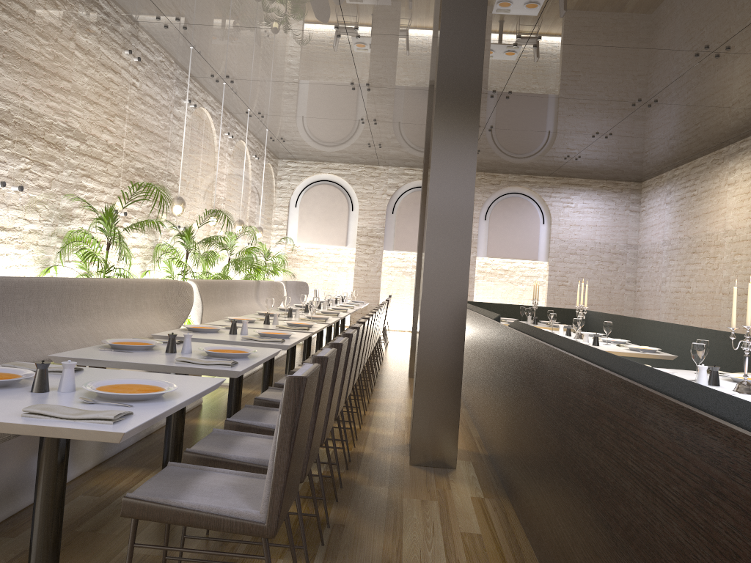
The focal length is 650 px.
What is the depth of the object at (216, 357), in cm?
337.6
